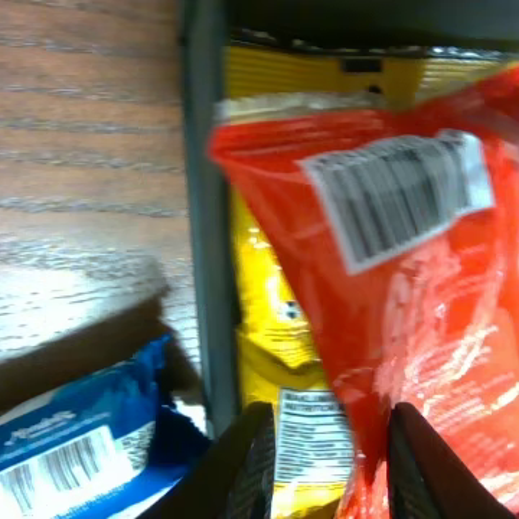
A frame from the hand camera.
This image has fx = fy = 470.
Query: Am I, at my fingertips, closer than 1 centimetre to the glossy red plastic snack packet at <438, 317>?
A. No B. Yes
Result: A.
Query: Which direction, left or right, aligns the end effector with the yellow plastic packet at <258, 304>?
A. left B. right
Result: A.
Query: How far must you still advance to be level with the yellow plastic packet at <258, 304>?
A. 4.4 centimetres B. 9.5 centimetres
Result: A.
